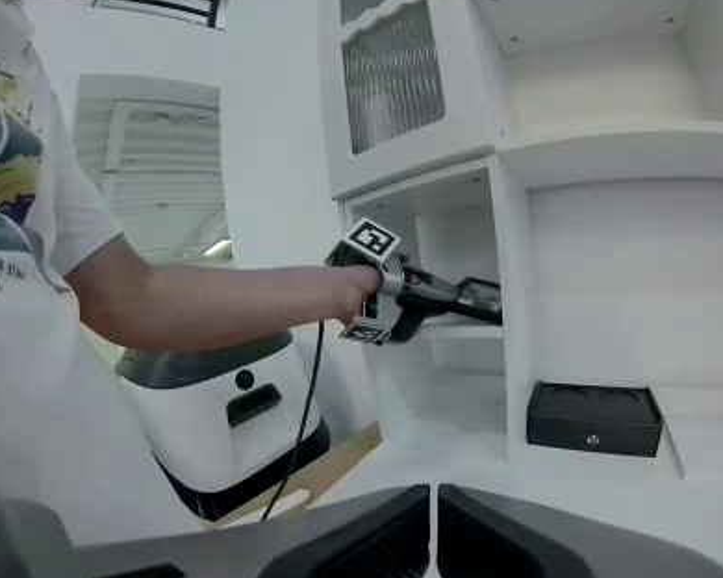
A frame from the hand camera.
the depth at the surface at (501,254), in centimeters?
35.0 centimeters or so.
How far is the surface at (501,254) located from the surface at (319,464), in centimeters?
Somewhere around 64.5 centimeters.
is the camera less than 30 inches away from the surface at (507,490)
Yes.
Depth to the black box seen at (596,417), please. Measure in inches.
About 13.0 inches.
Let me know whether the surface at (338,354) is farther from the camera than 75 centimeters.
Yes.
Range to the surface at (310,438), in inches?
Close to 33.1 inches.
